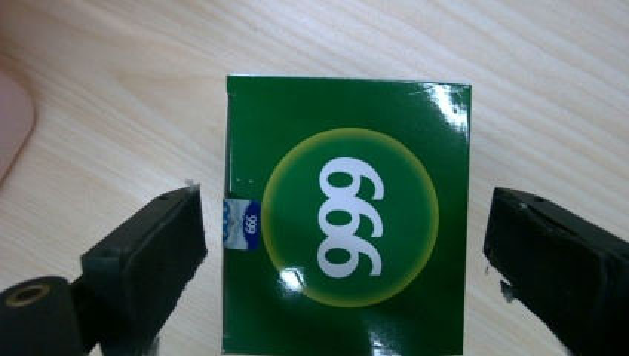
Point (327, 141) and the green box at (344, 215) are 23 mm apart.
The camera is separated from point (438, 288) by 98 mm.
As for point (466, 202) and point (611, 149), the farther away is point (611, 149).
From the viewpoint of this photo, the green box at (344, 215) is 97 mm away.
